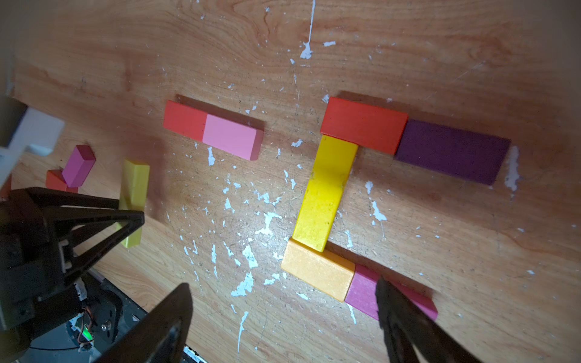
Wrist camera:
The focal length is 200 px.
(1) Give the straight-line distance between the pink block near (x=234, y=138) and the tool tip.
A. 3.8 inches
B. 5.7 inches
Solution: B
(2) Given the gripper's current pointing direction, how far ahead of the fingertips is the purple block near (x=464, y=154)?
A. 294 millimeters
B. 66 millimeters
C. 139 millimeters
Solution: B
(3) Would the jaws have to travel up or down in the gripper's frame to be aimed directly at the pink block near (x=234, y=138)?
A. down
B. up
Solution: B
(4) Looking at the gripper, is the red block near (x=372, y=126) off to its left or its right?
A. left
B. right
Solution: B
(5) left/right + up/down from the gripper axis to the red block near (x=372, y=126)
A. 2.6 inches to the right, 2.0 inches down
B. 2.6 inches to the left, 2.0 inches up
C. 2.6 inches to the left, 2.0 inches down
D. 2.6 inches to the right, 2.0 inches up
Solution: D
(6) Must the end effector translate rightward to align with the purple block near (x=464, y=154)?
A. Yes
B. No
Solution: A
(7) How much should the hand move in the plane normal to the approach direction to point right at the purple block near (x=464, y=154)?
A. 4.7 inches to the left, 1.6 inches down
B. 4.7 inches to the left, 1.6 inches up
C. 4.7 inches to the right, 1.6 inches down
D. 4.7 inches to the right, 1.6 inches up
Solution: D
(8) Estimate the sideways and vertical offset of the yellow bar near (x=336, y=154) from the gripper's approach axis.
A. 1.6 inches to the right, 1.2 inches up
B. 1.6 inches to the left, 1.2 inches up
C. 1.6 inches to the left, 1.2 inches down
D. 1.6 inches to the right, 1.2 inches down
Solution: A
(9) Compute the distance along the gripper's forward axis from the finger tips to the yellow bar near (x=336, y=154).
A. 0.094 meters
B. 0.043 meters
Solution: A
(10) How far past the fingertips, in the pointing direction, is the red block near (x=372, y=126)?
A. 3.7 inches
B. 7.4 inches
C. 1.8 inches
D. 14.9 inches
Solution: A
